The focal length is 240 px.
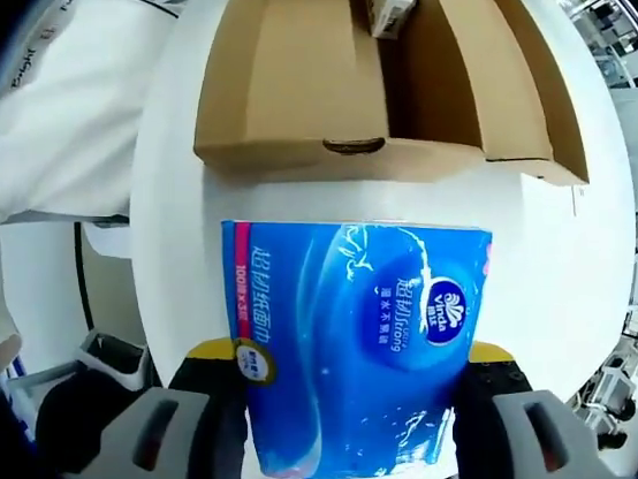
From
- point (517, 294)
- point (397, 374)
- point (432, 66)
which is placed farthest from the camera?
point (517, 294)

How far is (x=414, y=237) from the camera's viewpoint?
6.8 cm

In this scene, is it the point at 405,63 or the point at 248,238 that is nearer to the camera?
the point at 248,238

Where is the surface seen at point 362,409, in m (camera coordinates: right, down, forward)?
(0.013, 0.055, 0.064)

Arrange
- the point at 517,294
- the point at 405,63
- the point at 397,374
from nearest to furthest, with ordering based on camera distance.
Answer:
the point at 397,374 < the point at 405,63 < the point at 517,294

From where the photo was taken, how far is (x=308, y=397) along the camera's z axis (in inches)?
2.62

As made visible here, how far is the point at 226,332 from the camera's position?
19.6cm

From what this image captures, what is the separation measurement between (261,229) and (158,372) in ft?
0.82

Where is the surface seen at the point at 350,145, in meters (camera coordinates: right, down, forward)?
(0.015, -0.045, 0.109)

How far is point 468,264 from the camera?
67mm

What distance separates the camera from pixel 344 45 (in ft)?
0.61

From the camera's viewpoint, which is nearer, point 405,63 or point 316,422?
point 316,422

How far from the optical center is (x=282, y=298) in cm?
7.0

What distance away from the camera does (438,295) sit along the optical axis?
6.5 cm

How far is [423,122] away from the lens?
165mm

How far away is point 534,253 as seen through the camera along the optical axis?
211 millimetres

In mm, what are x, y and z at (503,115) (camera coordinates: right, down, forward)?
(123, -84, 113)

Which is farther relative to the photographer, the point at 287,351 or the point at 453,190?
the point at 453,190

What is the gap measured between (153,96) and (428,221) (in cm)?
31.2

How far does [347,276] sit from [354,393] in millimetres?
38

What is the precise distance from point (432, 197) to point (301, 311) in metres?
0.18

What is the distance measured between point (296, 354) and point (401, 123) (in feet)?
0.66

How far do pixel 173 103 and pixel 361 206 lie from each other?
21.5cm
